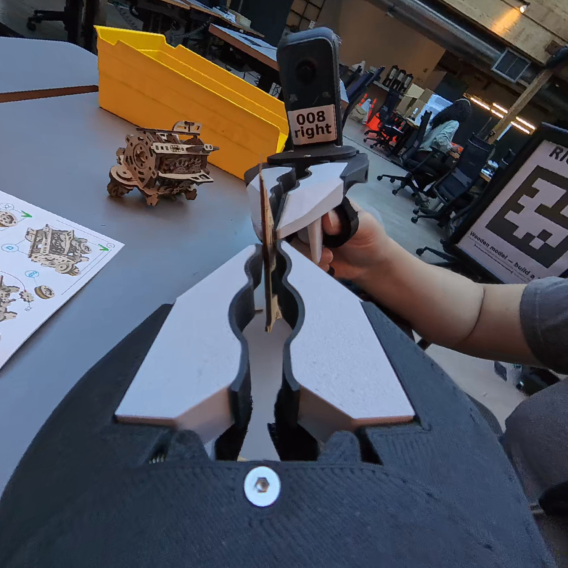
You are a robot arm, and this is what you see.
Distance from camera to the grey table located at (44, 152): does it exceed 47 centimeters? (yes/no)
no
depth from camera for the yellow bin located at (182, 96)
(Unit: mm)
Seen from the camera, the yellow bin located at (182, 96) lies at a depth of 424 millimeters.
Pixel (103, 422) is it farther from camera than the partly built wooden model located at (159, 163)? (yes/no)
no
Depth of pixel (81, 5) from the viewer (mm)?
Pixel (81, 5) appears at a camera distance of 2188 millimeters.
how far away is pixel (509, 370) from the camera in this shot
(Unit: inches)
From the lens, pixel (509, 370) is about 79.4 inches away.
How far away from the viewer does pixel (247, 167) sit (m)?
Measured from the camera, pixel (247, 167) is 0.481 meters away.
